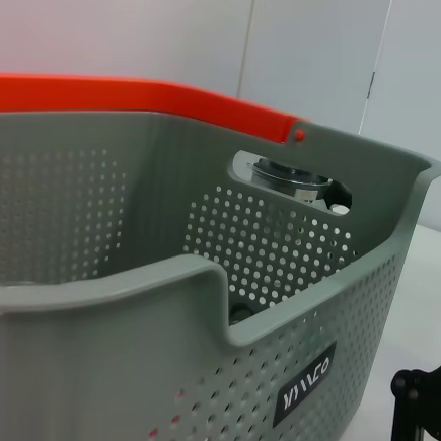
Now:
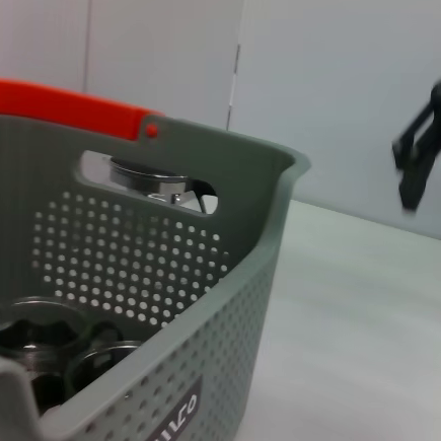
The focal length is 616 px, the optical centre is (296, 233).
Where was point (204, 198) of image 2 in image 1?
[333, 206]
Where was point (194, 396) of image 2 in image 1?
[327, 359]
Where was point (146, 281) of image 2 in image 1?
[279, 272]
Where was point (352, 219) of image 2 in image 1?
out of view
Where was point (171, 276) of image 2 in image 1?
[303, 269]
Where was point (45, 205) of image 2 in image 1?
[200, 196]
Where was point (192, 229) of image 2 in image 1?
[326, 227]
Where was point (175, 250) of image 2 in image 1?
[309, 245]
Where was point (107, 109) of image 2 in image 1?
[262, 115]
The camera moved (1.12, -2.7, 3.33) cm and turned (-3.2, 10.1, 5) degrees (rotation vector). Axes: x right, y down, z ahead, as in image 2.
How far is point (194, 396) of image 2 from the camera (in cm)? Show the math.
In image 1: (327, 359)
Lens distortion: small
With the camera's turn undone = (327, 359) rotated by (3.2, -10.1, -5) degrees = (228, 326)
Parallax in y = 326 - 396 = -70 px
Pixels from centre = 326 - 233 = 93 px
Depth = (focal length * move down - pixels from centre * move ahead) / parallax = (616 * (-2.7) - 93 * 3.33) / (-70) = (-1663.2 - 309.69) / (-70) = -1972.89 / (-70) = 28.2 cm
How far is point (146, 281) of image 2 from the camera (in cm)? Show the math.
In image 1: (279, 272)
Lens distortion: small
With the camera's turn undone = (279, 272) rotated by (3.2, -10.1, -5) degrees = (171, 244)
Parallax in y = 244 - 281 = -37 px
Pixels from centre = 244 - 233 = 11 px
Depth = (focal length * move down - pixels from centre * move ahead) / parallax = (616 * (-2.7) - 11 * 3.33) / (-37) = (-1663.2 - 36.63) / (-37) = -1699.83 / (-37) = 45.9 cm
